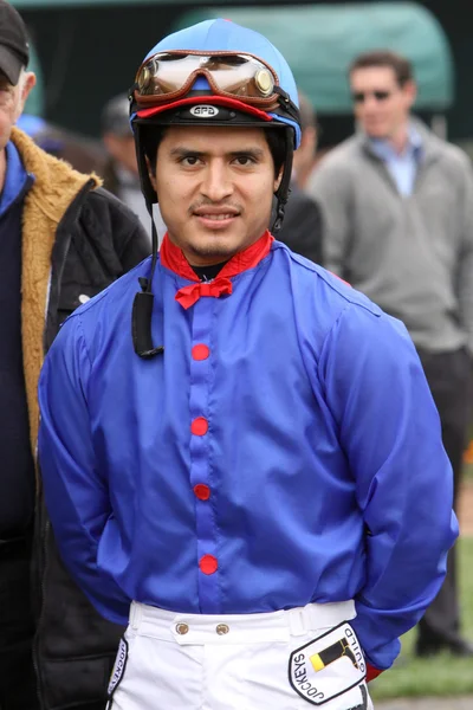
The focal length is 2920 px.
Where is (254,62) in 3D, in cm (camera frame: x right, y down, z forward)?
(4, -62, 622)

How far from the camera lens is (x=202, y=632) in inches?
237

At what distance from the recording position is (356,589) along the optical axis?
623 cm

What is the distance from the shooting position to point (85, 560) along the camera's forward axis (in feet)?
22.0

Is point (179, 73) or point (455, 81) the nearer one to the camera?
point (179, 73)

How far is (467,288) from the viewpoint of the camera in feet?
47.9

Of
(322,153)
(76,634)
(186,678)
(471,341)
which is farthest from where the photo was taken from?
(322,153)

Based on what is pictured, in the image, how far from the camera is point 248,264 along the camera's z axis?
6316 mm

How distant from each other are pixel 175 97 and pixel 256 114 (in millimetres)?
173

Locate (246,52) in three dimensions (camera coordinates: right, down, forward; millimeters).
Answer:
(22, -647, 6242)

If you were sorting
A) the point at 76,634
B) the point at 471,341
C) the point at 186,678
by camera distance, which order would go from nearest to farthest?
the point at 186,678 → the point at 76,634 → the point at 471,341

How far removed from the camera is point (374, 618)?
246 inches

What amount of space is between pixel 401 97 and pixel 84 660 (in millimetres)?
7870

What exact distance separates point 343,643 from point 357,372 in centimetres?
59

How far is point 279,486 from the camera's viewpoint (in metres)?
5.99

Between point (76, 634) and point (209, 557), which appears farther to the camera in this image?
point (76, 634)

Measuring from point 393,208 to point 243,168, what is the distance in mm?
7924

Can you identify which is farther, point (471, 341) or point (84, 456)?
point (471, 341)

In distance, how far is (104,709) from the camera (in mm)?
7434

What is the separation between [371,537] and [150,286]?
0.78m

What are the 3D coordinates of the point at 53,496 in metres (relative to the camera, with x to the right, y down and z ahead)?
(-0.42, 0.33, 6.71)

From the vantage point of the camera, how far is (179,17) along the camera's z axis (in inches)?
1248

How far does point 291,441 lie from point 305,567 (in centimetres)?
26
